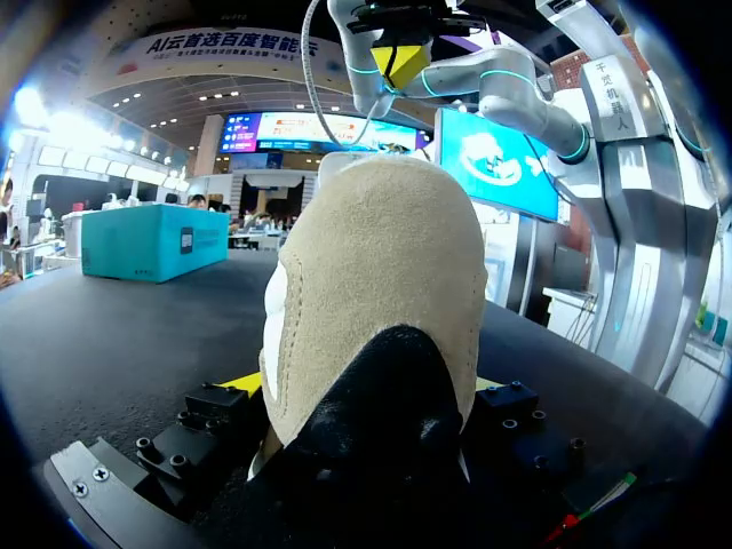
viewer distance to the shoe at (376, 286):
0.058 metres
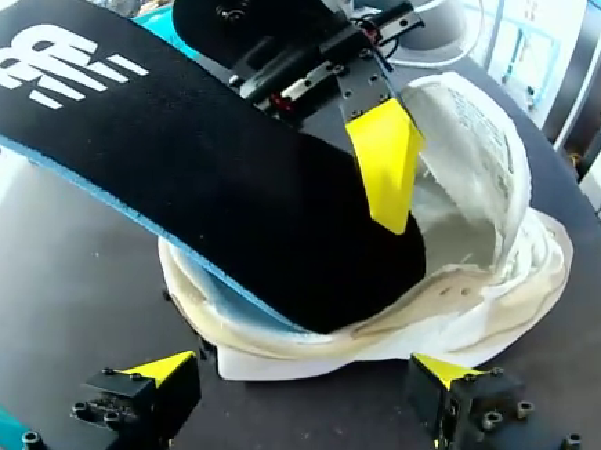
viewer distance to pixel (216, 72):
0.476 metres
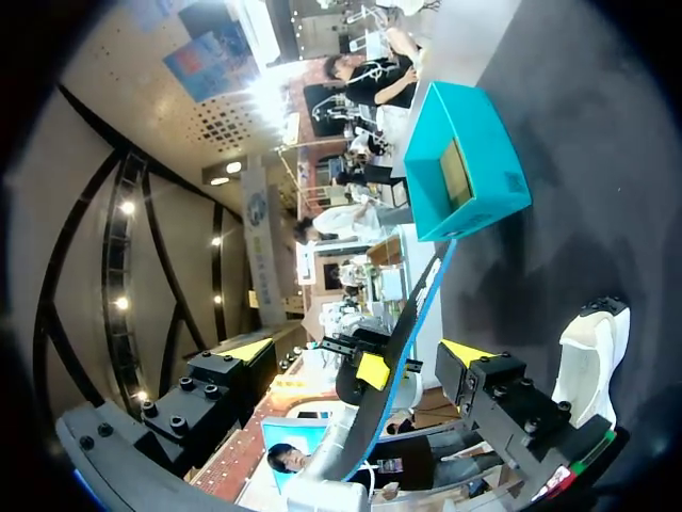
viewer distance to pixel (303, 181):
6.247 metres
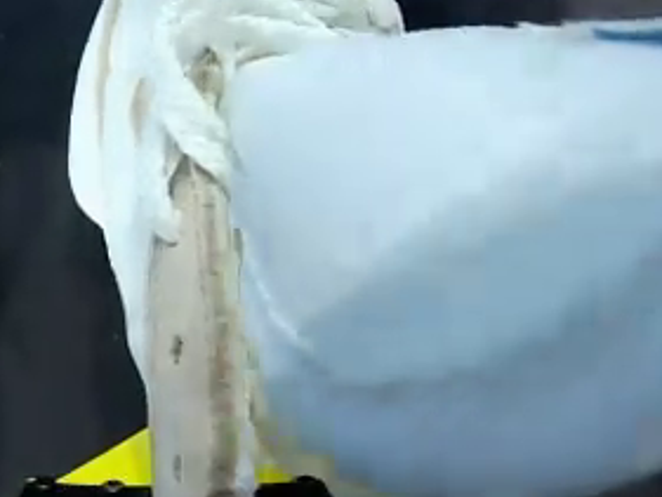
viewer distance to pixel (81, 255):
0.171 metres
